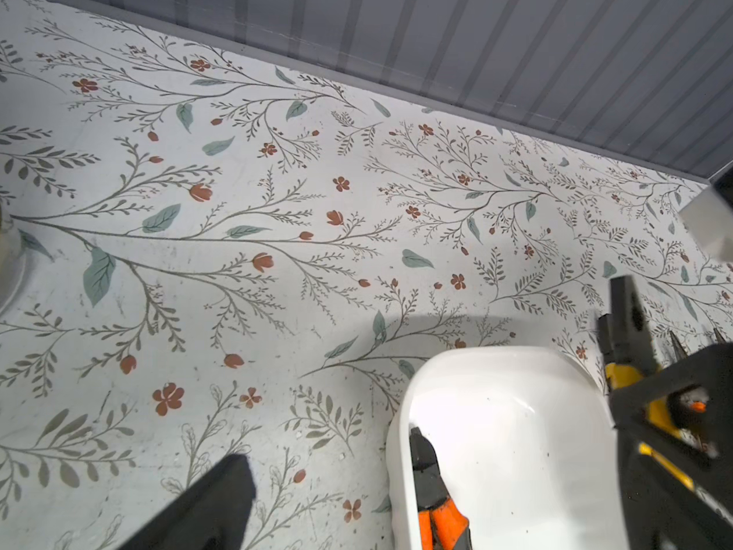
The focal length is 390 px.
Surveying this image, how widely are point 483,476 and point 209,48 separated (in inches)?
17.70

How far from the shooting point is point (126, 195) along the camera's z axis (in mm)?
323

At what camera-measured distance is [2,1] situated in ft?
1.24

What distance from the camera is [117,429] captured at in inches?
10.01

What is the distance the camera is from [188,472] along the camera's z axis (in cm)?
25.2

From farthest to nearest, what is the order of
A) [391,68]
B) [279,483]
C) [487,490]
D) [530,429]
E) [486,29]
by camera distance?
1. [391,68]
2. [486,29]
3. [530,429]
4. [487,490]
5. [279,483]

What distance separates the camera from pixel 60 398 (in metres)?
0.26

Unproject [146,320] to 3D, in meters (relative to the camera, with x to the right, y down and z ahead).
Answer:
(-0.138, 0.026, 0.286)

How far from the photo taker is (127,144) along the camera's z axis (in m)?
0.34

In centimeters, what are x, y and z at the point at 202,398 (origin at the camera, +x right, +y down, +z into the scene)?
(-9.8, 7.1, 27.1)

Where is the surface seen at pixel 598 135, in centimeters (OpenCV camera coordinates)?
(38.7, -21.7, 58.4)

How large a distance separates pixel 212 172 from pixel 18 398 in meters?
0.18

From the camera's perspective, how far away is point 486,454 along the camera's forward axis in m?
0.29

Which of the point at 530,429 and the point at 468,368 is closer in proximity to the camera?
the point at 468,368

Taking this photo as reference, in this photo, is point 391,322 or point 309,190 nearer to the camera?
point 391,322

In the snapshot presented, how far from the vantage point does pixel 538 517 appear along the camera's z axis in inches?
11.11

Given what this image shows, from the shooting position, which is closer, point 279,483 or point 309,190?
point 279,483

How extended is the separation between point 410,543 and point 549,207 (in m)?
0.39

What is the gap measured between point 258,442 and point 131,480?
0.06 metres

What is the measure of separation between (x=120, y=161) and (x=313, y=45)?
0.25 metres

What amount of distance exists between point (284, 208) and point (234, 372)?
0.442 feet

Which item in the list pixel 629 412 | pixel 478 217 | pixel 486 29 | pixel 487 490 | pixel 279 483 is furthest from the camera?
pixel 486 29

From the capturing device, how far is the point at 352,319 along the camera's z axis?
0.32 m
